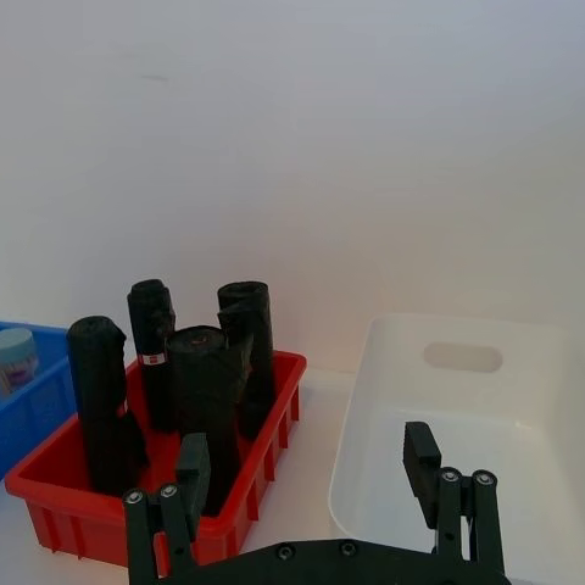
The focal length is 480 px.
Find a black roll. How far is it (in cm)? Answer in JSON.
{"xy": [152, 316], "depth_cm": 44.8}
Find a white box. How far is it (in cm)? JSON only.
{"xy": [512, 402], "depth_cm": 49.4}
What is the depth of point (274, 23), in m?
0.489
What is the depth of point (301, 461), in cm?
46.7
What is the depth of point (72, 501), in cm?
33.2
